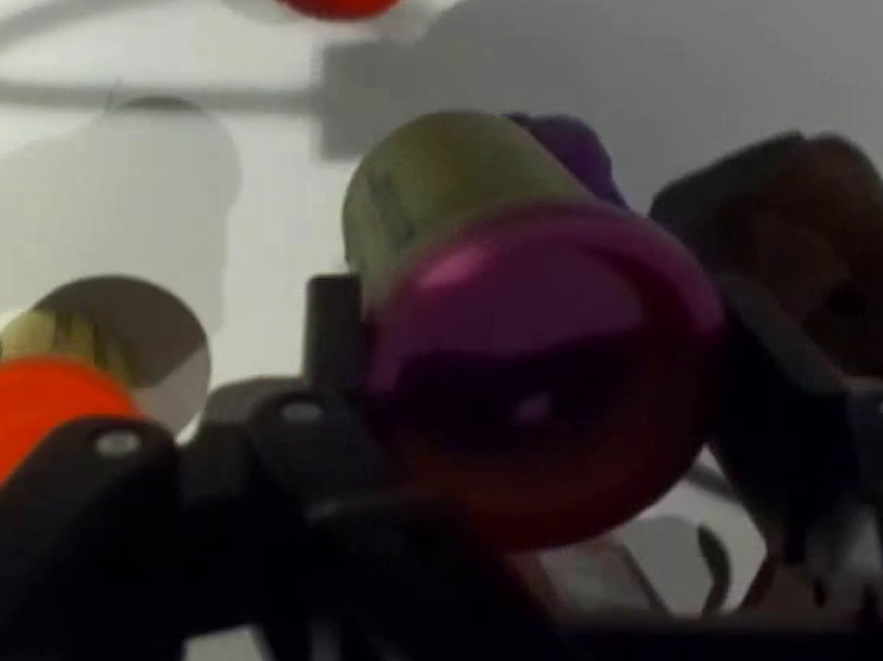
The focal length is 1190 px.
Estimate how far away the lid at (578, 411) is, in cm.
15.6
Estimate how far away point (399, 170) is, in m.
0.17
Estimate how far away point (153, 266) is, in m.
0.31
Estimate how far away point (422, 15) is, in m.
0.30
